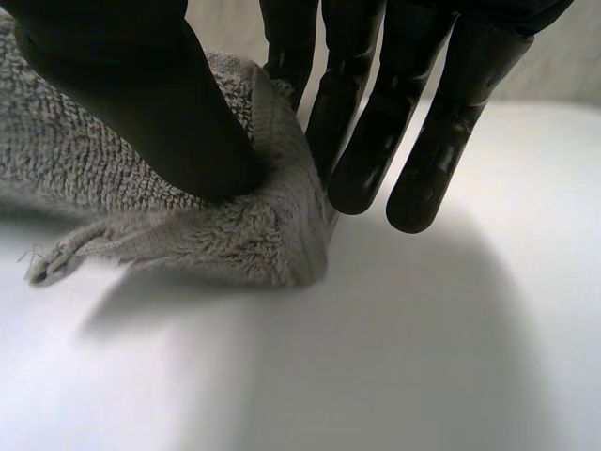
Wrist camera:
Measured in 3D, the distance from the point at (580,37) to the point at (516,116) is 160 millimeters.
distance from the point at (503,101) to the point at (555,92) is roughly 77 millimeters
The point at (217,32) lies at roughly 594 millimeters from the camera.
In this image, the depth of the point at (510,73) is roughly 568 millimeters.
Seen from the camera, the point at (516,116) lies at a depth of 523 millimeters.
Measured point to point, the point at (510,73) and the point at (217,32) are 466 millimeters apart.
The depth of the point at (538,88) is 574 millimeters.
